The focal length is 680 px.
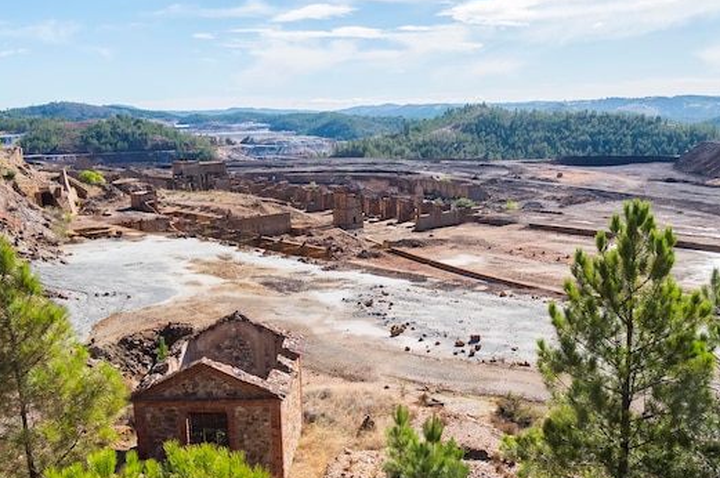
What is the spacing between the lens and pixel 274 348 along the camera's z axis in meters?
16.9

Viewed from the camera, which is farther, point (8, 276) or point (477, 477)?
point (477, 477)

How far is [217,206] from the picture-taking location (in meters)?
61.4

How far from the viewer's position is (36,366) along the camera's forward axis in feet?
33.4

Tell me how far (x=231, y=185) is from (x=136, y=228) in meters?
28.3

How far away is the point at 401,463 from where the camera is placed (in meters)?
13.3

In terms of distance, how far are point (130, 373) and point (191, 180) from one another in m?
58.9

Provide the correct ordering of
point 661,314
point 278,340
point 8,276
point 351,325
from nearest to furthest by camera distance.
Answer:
point 661,314, point 8,276, point 278,340, point 351,325

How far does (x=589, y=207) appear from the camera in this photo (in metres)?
68.9

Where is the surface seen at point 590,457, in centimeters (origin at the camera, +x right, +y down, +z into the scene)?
(296, 281, 875)

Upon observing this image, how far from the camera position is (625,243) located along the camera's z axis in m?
8.54

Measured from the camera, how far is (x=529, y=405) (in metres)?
20.1

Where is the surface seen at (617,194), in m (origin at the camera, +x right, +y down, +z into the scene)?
(28.65, -4.99, 76.74)

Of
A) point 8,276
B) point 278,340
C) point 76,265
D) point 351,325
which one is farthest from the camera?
point 76,265

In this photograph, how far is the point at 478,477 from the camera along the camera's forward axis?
13917 millimetres

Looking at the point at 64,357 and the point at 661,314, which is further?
the point at 64,357

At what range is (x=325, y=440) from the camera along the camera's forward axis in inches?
639

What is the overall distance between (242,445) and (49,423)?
4.31 meters

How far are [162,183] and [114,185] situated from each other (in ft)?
23.1

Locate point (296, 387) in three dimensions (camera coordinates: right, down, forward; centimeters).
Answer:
(-148, 346, 1573)

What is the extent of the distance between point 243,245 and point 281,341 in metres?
31.2

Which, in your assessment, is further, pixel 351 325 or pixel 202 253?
pixel 202 253

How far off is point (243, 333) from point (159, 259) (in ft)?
79.0
